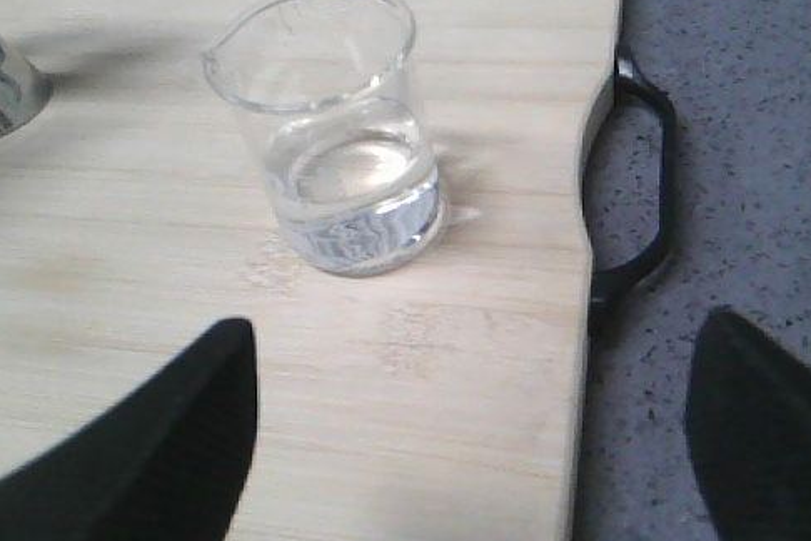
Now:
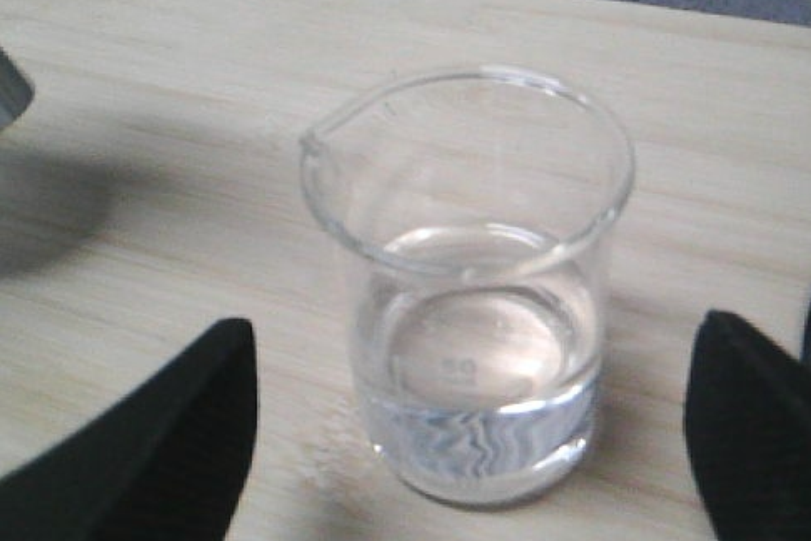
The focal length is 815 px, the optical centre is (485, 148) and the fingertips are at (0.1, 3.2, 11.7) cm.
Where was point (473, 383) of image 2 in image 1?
[354, 192]
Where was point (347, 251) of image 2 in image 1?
[249, 111]
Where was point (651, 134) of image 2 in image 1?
[479, 21]
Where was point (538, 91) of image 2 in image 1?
out of view
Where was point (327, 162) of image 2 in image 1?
[223, 65]
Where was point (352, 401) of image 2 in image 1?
[279, 234]
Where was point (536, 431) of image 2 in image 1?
[399, 218]
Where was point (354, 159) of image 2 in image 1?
[242, 63]
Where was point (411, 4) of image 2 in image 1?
out of view
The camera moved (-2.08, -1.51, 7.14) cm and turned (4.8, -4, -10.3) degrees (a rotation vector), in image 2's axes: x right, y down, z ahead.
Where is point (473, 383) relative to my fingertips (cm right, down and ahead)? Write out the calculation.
Match in image 1: (354, 192)
Lens distortion: small
With the camera's turn undone = (354, 192) rotated by (-4.8, 4, 10.3) degrees = (399, 241)
Parallax in y = 241 - 383 = -142 px
Pixels from centre = 241 - 148 = 93 px
Depth = (focal length × move down - pixels from centre × move ahead) / parallax = (815 × (-1.51) - 93 × 7.14) / (-142) = (-1230.65 - 664.02) / (-142) = -1894.67 / (-142) = 13.3 cm
Right of the camera = (x - centre x) × depth / focal length = (473 - 485) × 13.3 / 815 = -0.2 cm
Down from the camera = (y - centre y) × depth / focal length = (383 - 148) × 13.3 / 815 = 3.8 cm
Offset = (right, down, depth) - fingertips = (-0.2, 3.8, 13.3) - (0.1, 3.2, 11.7) = (-0.3, 0.6, 1.6) cm
Would closing now pinch that exact spot? maybe
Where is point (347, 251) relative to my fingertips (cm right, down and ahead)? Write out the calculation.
Match in image 1: (249, 111)
Lens distortion: small
With the camera's turn undone = (249, 111) rotated by (-4.8, 4, 10.3) degrees = (314, 143)
Parallax in y = 143 - 251 = -108 px
Pixels from centre = 143 - 148 = -5 px
Depth = (focal length × move down - pixels from centre × move ahead) / parallax = (815 × (-1.51) - (-5) × 7.14) / (-108) = (-1230.65 - (-35.7)) / (-108) = -1194.95 / (-108) = 11.1 cm
Right of the camera = (x - centre x) × depth / focal length = (347 - 485) × 11.1 / 815 = -1.9 cm
Down from the camera = (y - centre y) × depth / focal length = (251 - 148) × 11.1 / 815 = 1.4 cm
Offset = (right, down, depth) - fingertips = (-1.9, 1.4, 11.1) - (0.1, 3.2, 11.7) = (-2.0, -1.8, -0.6) cm
Would closing now pinch that exact spot? no
